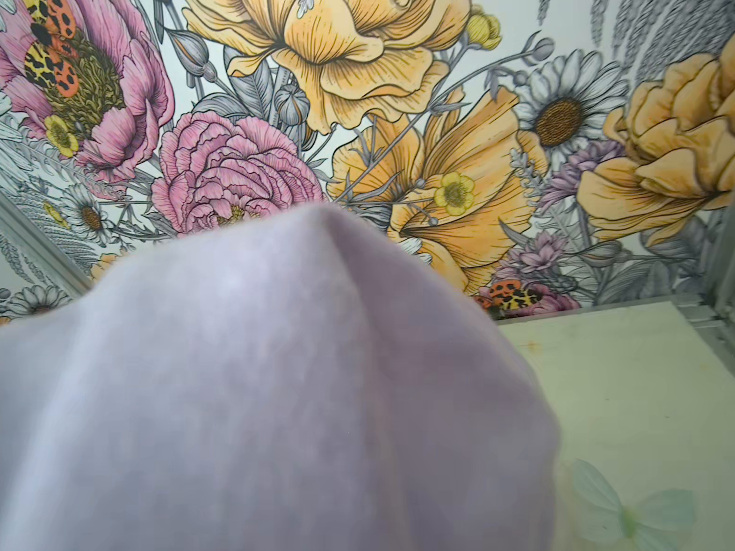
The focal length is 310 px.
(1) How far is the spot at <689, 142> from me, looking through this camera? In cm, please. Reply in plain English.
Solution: About 43.5 centimetres.
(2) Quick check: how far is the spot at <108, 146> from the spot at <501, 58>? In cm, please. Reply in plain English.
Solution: Just about 61.9 centimetres.
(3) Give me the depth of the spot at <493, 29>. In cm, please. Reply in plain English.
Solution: Estimated at 38.9 centimetres.
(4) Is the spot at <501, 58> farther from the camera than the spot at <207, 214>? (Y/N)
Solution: N.
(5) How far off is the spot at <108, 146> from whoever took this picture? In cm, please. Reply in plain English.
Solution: About 51.7 centimetres.
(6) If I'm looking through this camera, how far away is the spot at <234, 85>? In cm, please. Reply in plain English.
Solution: I'd estimate 44.8 centimetres.
